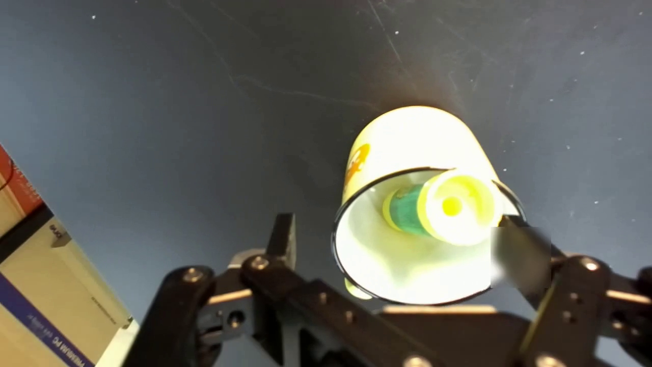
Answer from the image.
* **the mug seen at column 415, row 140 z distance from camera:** 195mm.
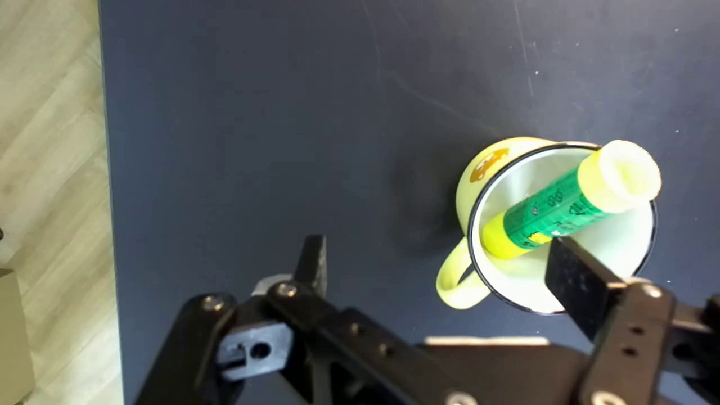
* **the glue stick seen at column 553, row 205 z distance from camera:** 220mm.
